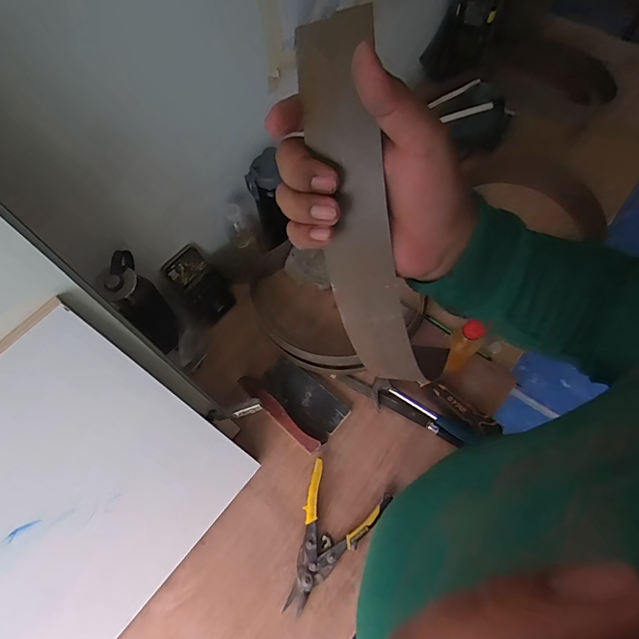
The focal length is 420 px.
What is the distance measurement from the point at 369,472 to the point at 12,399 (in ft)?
1.873

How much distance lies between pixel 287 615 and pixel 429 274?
64.4 centimetres

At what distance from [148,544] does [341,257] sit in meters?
0.647

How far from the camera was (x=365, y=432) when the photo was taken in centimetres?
77.3

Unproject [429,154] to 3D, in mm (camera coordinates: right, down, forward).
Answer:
(60, -90, 228)

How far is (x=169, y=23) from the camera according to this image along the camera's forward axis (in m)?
0.645

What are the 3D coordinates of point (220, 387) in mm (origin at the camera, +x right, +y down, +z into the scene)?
(-197, 135, 824)

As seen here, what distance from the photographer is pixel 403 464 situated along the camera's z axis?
749mm

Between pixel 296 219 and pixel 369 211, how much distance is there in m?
0.046

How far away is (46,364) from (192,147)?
43.9 cm

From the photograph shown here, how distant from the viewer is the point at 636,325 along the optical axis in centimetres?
31.7

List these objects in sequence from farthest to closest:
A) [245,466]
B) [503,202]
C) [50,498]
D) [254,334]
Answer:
[503,202] > [254,334] > [245,466] > [50,498]

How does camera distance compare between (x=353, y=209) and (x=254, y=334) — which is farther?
(x=254, y=334)

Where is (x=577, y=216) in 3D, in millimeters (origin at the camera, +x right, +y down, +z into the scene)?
(643, -256, 1037)

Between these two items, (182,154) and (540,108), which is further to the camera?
(540,108)

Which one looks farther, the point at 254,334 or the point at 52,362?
the point at 254,334

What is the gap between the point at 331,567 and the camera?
2.232 feet

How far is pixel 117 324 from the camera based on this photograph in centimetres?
49.4

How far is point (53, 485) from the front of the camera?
609mm

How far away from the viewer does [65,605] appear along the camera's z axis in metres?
0.598

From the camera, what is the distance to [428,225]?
0.253 meters

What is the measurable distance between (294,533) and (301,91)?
687 millimetres

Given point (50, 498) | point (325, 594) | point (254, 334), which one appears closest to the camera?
point (50, 498)
